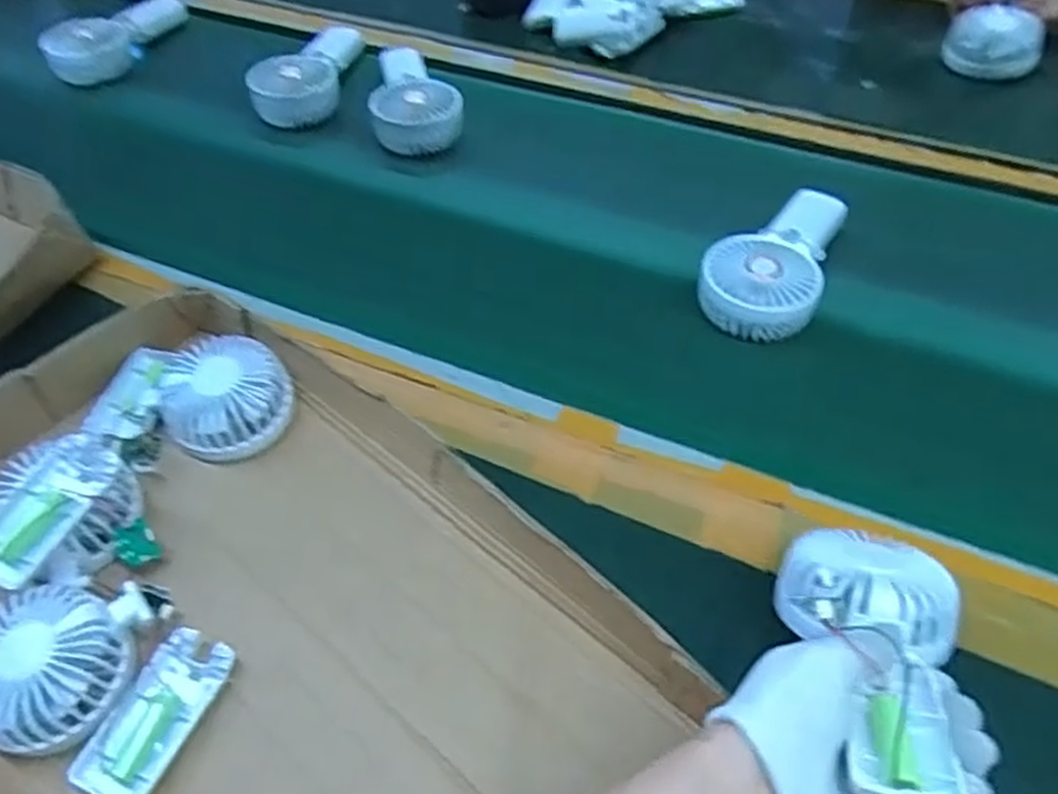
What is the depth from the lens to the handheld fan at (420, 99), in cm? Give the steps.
Edge pixels: (410, 47), (410, 157)
Actual size across the line of sight: about 11.7 cm
Apparent size = 157 - 47 = 110 px
Focal length: about 820 px
Distance = focal length * actual size / apparent size = 820 * 11.7 / 110 = 87.2 cm
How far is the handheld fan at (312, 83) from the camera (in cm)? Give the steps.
Edge pixels: (250, 100), (365, 44)
Actual size across the line of sight: about 14.2 cm
Apparent size = sqrt((365 - 250)^2 + (100 - 44)^2) = 128 px
Distance = focal length * actual size / apparent size = 820 * 14.2 / 128 = 91.0 cm
